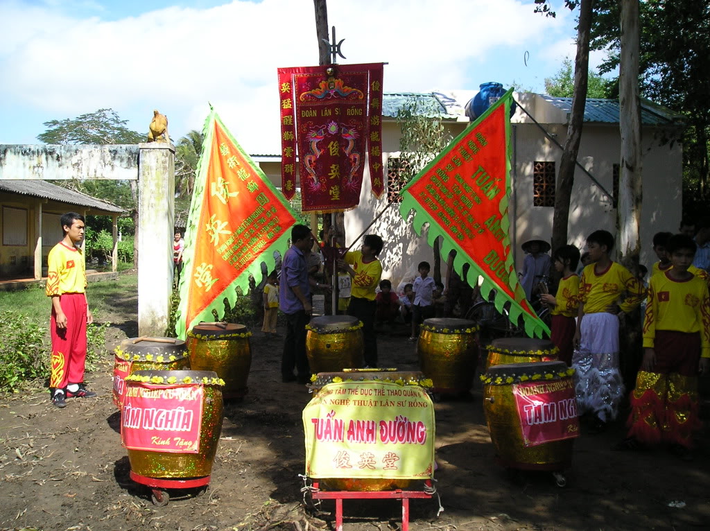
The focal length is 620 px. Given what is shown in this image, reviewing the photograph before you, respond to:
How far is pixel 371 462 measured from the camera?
3600 mm

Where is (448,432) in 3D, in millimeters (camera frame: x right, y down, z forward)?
(851, 1517, 5637)

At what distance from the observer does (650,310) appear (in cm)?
499

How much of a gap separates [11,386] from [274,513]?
4.51 metres

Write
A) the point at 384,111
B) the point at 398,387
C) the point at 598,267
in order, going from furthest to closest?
1. the point at 384,111
2. the point at 598,267
3. the point at 398,387

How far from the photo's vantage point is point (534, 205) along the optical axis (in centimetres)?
1472

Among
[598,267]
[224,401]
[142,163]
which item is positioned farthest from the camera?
[142,163]

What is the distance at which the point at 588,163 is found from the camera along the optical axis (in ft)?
48.8

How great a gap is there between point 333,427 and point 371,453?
0.27 m

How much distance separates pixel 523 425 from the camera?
4.07m

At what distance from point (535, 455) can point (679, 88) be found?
12.8 m

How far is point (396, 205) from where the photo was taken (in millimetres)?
14242

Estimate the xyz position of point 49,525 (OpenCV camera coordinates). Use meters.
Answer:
(-1.87, 1.59, 3.80)

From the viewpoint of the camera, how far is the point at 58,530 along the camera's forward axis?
12.3 ft

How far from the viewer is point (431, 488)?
12.0 ft

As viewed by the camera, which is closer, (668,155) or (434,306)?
(434,306)

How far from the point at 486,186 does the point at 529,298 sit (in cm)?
449

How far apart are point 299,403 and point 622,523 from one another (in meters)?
3.65

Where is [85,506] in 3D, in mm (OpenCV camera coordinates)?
(-1764, 1578, 4074)

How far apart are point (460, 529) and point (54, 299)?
15.0 feet

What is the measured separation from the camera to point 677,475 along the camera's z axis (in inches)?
178
